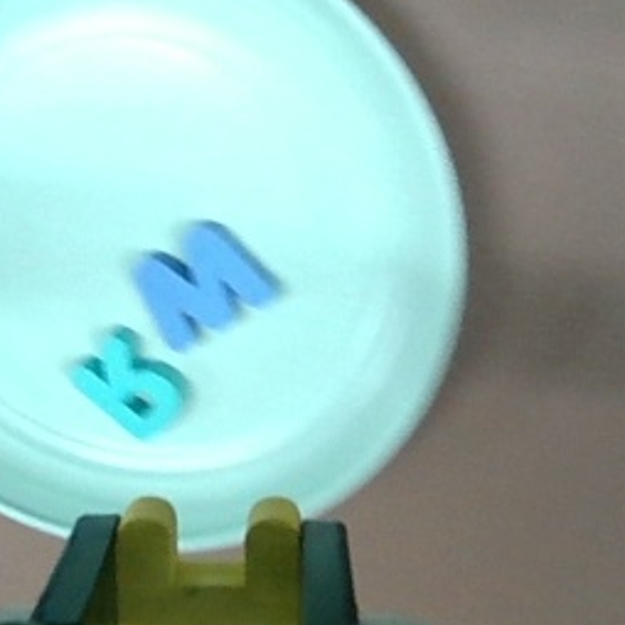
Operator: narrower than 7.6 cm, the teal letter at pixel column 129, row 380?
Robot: yes
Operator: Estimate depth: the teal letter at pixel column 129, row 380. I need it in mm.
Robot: 305
